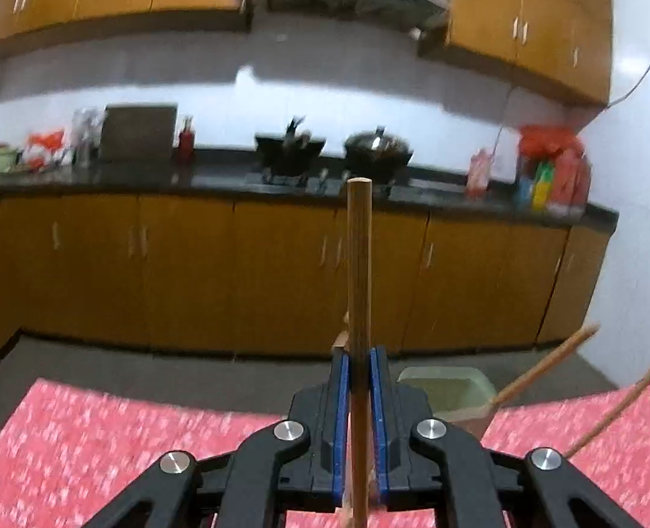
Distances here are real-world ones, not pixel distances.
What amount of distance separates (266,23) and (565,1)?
5.347ft

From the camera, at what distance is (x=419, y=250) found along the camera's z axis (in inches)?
58.64

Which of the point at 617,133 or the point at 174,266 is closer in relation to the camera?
the point at 174,266

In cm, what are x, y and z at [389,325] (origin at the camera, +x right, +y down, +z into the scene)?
(28.1, 27.0, 160.4)

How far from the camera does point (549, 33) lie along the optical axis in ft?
4.532

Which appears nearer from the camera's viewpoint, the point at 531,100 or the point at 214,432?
the point at 214,432

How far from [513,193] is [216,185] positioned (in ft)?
5.648

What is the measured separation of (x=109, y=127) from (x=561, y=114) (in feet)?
8.838

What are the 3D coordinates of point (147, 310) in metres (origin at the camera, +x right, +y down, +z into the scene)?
(-0.749, 0.193, 1.417)

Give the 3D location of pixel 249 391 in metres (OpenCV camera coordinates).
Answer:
(-0.307, 0.504, 1.392)

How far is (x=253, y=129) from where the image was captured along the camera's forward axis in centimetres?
176.2

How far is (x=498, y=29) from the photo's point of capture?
1.368 m

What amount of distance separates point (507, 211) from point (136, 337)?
1.732 meters

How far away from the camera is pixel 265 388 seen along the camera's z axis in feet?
4.668

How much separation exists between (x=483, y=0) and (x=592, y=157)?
45.48 inches

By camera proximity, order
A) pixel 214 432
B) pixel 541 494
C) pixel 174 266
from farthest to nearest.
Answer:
1. pixel 174 266
2. pixel 214 432
3. pixel 541 494

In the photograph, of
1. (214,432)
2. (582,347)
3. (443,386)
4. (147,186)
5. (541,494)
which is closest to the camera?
(541,494)

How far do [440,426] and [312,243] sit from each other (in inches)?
52.94

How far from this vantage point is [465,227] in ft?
4.854

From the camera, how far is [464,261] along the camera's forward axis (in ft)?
5.044

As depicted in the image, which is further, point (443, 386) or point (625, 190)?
point (625, 190)

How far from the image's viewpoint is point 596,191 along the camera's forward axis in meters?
1.728

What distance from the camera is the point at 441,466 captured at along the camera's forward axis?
0.063 m
